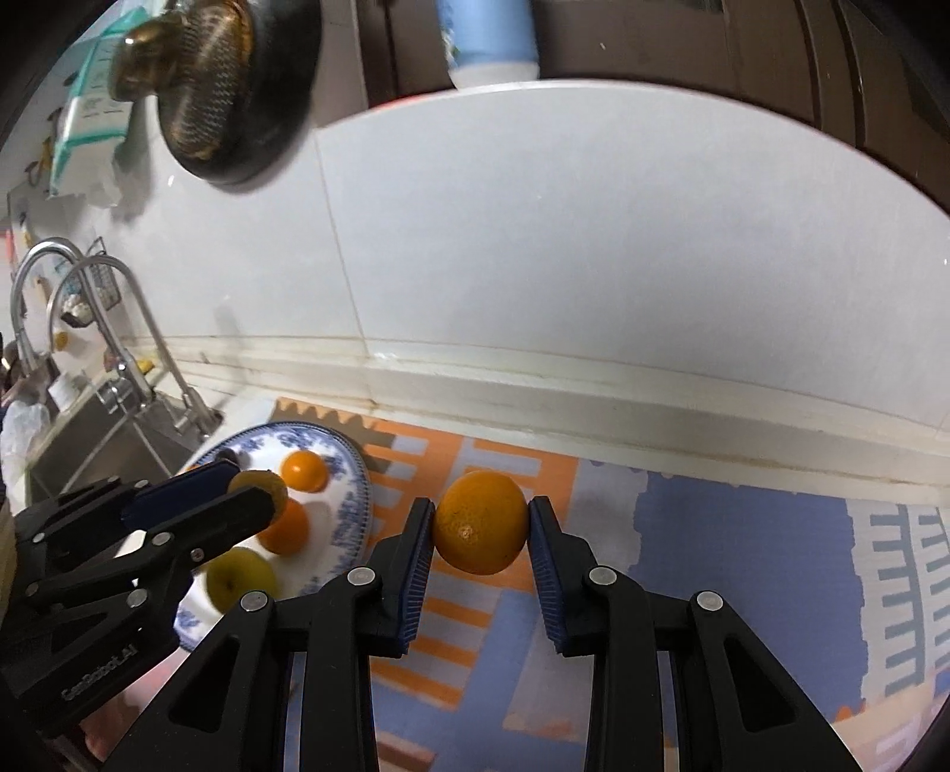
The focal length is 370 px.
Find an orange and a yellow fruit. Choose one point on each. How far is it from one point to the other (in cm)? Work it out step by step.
Orange: at (304, 472), depth ≈ 23.9 cm
Yellow fruit: at (480, 526), depth ≈ 10.2 cm
Gap across the image ≈ 12.7 cm
Depth gap = 23.9 − 10.2 = 13.7 cm
Total distance = √(gap across the image² + depth gap²) = √(12.7² + 13.7²) = 18.7 cm
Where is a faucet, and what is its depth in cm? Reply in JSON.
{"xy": [206, 421], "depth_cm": 34.3}
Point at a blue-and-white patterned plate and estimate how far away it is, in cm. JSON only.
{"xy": [341, 510], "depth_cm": 22.9}
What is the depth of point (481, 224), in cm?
20.9
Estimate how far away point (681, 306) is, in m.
0.198
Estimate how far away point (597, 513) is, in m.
0.218
